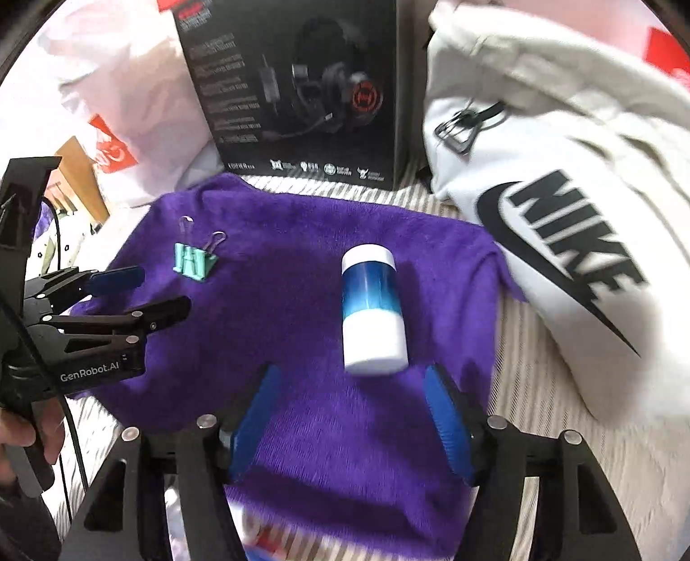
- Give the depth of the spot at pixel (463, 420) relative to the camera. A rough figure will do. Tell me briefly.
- About 3 inches.
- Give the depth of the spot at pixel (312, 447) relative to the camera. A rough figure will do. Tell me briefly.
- About 6 inches.
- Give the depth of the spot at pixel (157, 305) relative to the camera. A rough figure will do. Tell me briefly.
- About 5 inches.
